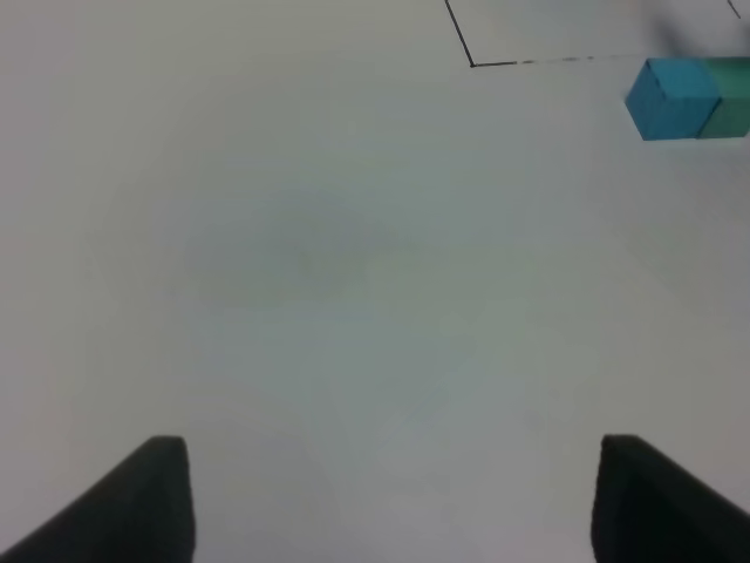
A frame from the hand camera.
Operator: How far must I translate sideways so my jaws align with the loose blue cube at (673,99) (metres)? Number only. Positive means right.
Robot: 0.177
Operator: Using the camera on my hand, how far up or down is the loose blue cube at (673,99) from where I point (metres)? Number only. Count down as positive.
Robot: -0.009
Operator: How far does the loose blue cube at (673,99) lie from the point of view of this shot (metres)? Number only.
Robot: 0.438
